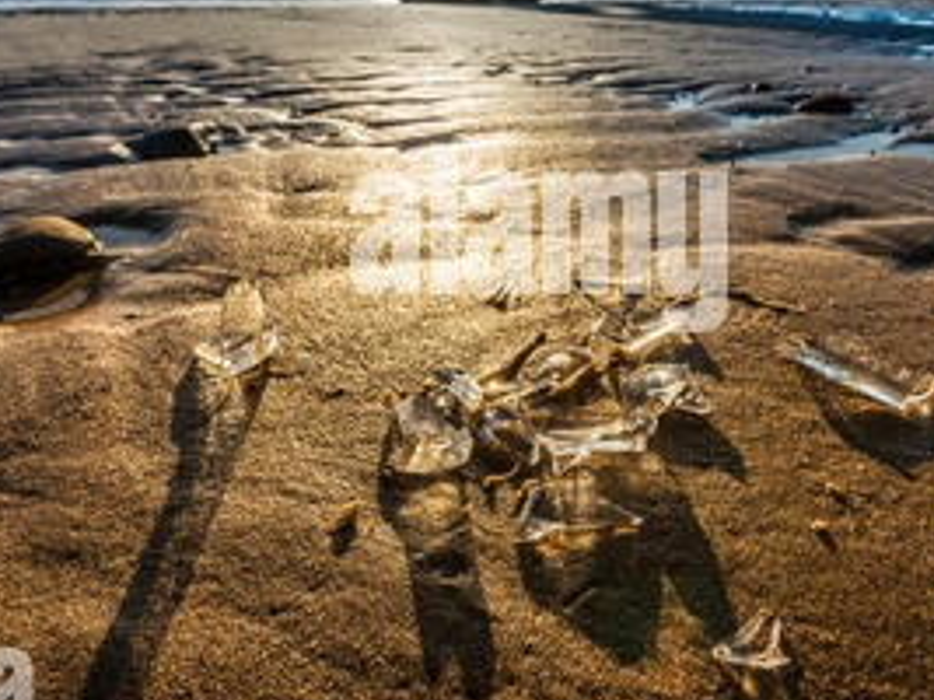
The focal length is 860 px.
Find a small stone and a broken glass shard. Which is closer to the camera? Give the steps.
Small stone: at (33, 264), depth: about 49.1 cm
Broken glass shard: at (865, 379), depth: about 38.4 cm
Comparison: 38.4 < 49.1
Answer: broken glass shard
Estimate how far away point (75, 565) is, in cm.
29.5
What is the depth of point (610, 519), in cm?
31.0
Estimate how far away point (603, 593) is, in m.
0.29
